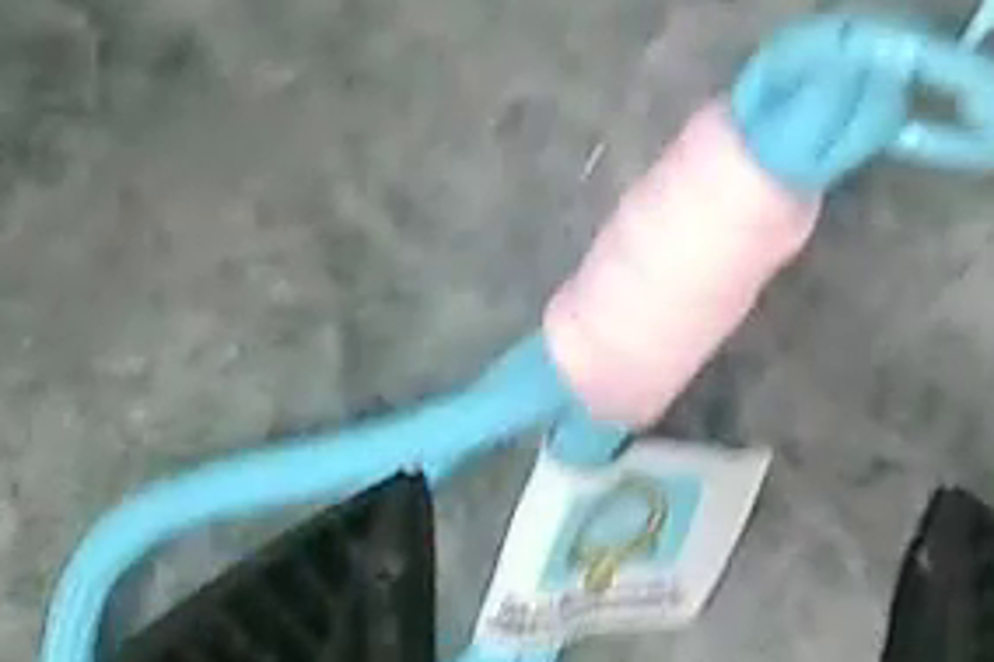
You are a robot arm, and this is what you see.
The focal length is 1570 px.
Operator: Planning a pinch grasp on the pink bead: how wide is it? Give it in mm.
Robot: 18 millimetres
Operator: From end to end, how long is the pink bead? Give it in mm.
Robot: 31 millimetres
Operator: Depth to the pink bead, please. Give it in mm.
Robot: 163 millimetres
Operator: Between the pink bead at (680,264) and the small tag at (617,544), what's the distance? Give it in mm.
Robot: 39 millimetres
